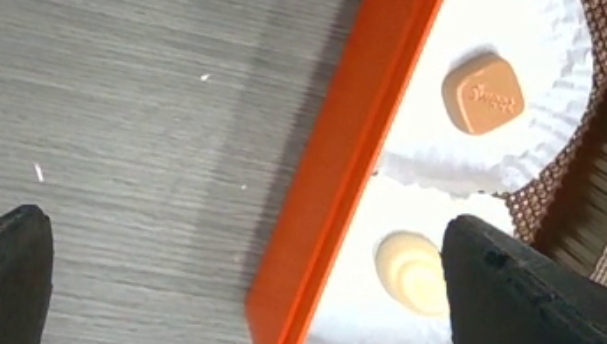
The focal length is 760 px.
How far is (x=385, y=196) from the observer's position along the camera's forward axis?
0.29 metres

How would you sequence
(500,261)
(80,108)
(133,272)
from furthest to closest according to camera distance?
(133,272) → (80,108) → (500,261)

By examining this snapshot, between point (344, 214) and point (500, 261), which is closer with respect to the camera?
point (500, 261)

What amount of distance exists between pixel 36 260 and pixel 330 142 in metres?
0.14

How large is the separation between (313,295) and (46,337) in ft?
0.38

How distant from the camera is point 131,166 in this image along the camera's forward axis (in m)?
0.28

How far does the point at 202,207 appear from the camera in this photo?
290 mm

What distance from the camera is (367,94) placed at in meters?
0.24

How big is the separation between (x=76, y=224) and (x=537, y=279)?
211mm

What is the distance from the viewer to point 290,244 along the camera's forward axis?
274 mm

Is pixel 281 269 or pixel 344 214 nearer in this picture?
pixel 344 214

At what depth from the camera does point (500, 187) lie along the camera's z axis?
0.30 m

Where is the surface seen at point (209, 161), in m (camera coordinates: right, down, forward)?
(-0.036, -0.004, 0.284)

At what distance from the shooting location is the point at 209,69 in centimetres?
27.1

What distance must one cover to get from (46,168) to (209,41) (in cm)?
7.5

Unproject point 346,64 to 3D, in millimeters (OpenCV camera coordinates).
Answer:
(15, -38, 270)

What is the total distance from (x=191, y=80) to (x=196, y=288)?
84mm

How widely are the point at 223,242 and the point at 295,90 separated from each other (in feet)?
0.22

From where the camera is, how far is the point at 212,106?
276mm

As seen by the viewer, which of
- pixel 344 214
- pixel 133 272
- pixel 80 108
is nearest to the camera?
pixel 344 214

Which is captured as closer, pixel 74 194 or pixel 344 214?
pixel 344 214

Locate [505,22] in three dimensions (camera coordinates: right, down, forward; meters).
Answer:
(0.073, -0.055, 0.279)

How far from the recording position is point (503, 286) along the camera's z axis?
0.11 meters
